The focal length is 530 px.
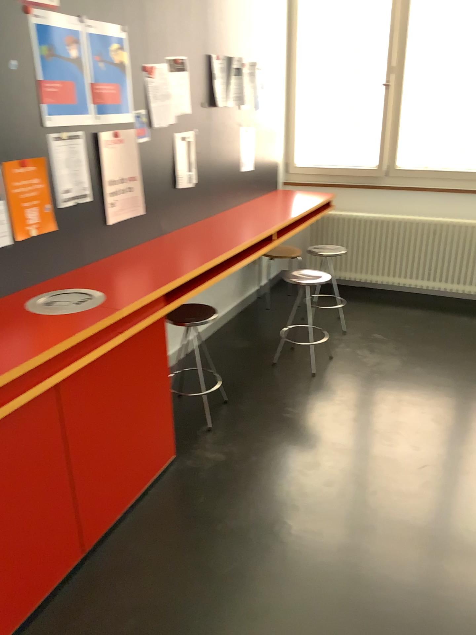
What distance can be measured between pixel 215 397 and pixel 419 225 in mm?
2450

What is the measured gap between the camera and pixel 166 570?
6.27 feet

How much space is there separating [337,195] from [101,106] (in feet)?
8.86

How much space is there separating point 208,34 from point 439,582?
9.82 ft

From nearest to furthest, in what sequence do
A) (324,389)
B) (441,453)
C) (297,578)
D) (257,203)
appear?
(297,578) → (441,453) → (324,389) → (257,203)

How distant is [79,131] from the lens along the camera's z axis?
2.25 meters

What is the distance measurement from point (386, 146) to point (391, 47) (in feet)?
2.44

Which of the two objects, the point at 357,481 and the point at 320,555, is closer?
the point at 320,555

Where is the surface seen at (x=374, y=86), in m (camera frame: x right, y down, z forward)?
(1.14, -1.85, 4.36)

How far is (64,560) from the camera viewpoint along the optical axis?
1.85 meters

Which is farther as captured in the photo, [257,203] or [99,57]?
[257,203]

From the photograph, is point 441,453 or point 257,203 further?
point 257,203

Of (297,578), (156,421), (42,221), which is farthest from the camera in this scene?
(156,421)

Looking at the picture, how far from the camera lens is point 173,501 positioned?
2.24 metres

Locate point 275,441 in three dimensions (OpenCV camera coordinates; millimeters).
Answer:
(191, 655, 2637)

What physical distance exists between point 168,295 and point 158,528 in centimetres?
94

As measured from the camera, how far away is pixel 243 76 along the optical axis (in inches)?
142

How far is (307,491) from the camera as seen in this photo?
229 centimetres

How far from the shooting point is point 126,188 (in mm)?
2594

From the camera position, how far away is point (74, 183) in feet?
7.46

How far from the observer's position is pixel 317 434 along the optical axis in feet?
8.83

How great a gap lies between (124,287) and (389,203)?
3.04 m

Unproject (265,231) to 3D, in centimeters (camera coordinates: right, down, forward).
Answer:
(17, -48, 319)
